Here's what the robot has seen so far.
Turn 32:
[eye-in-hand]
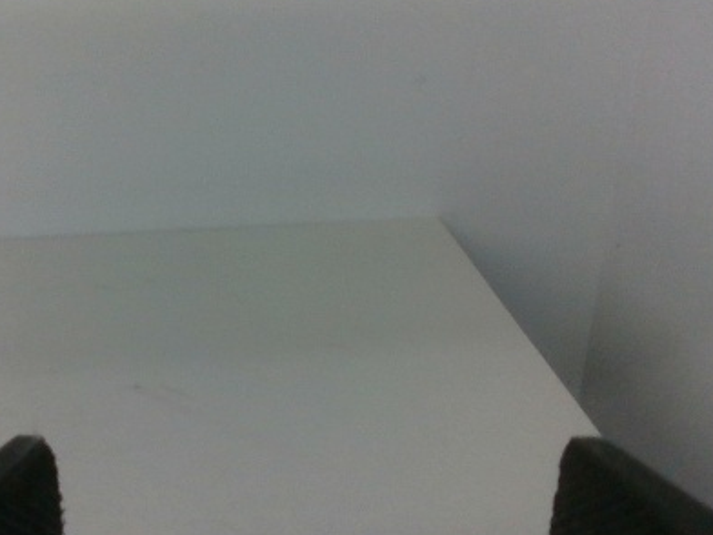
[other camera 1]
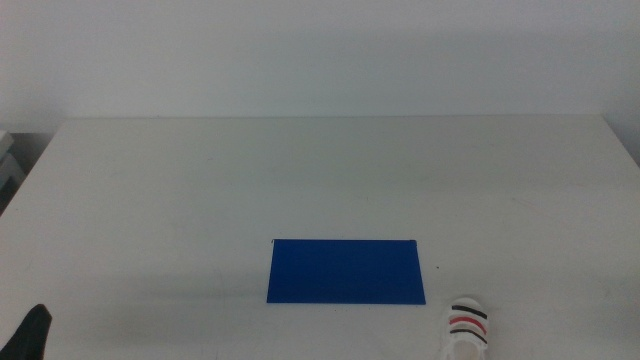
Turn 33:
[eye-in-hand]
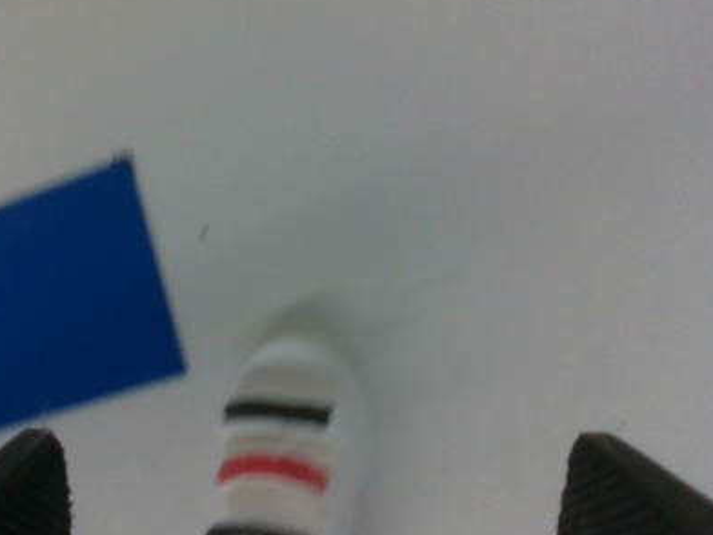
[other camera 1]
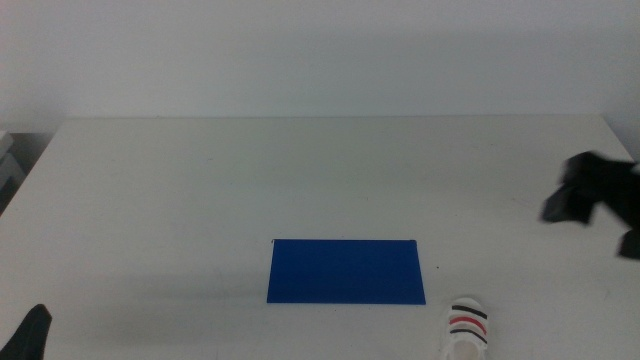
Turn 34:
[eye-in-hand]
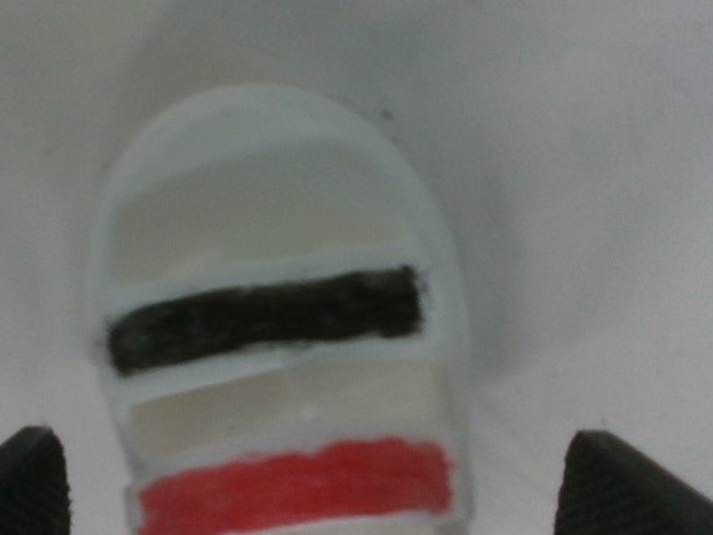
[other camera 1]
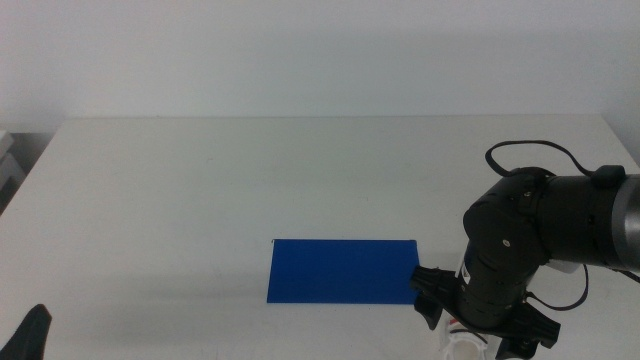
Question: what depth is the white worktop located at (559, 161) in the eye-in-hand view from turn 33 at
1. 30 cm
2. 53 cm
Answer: 1. 30 cm

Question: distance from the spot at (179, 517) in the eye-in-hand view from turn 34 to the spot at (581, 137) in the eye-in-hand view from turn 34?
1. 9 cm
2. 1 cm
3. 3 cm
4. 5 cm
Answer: 1. 9 cm

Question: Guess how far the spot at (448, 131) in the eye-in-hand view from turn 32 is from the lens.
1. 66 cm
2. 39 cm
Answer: 1. 66 cm

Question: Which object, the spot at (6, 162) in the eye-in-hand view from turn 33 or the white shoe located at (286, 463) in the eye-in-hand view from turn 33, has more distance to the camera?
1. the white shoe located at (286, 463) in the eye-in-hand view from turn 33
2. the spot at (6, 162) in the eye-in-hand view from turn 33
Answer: 2. the spot at (6, 162) in the eye-in-hand view from turn 33

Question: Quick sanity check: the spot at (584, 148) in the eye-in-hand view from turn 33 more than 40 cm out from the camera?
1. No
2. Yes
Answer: 1. No

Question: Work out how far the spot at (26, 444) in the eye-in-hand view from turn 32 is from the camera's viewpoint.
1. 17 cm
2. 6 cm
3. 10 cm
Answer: 3. 10 cm

